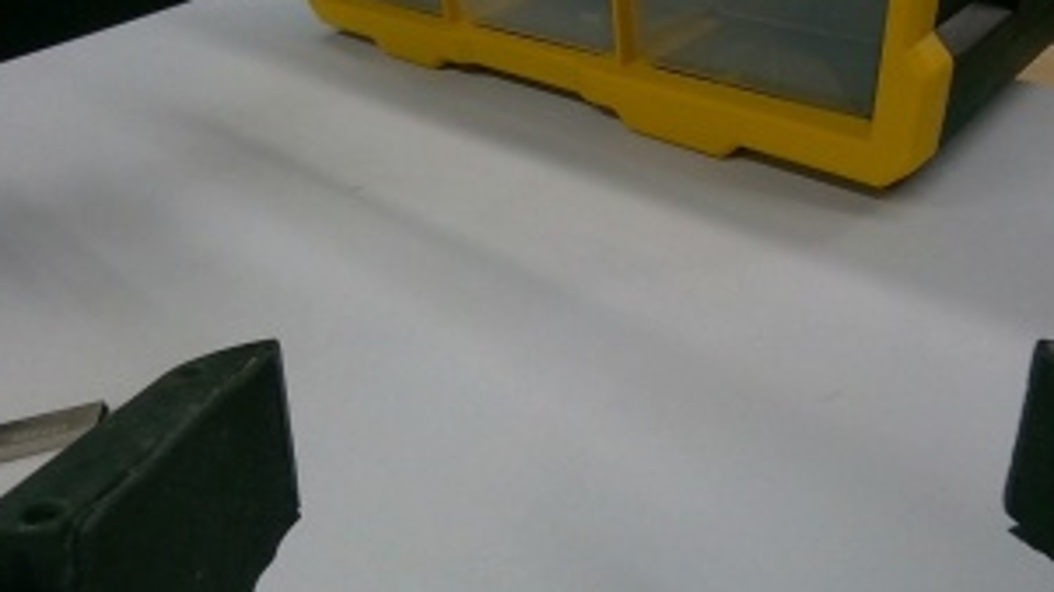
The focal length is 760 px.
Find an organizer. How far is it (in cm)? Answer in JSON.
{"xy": [800, 29], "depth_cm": 26.5}
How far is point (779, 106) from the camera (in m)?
0.278
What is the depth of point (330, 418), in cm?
21.6
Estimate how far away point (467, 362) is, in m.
0.228
